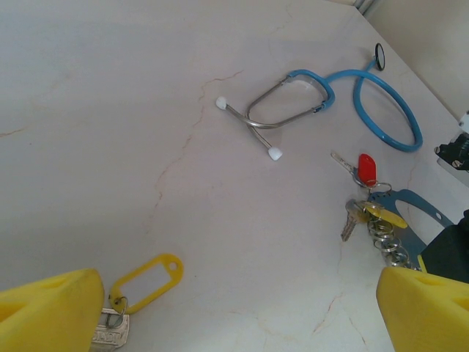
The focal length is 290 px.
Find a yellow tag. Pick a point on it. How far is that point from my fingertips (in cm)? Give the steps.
Where the fingertips would meet: pixel (239, 282), depth ≈ 9.4 cm
Yellow tag: pixel (158, 275), depth ≈ 18.6 cm
Forward = object depth − fingertip depth = 18.6 − 9.4 = 9.2 cm
Right of the fingertips ≈ -5.1 cm
Down from the fingertips ≈ 3.0 cm
Total distance = √(forward² + right² + down²) = √(9.2² + (-5.1)² + 3.0²) = 10.9 cm
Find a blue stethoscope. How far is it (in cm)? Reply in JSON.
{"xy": [378, 61], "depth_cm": 48.7}
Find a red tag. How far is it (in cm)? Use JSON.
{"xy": [367, 165], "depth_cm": 33.0}
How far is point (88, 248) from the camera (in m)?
0.179
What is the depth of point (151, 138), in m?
0.242
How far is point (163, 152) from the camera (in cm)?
23.9
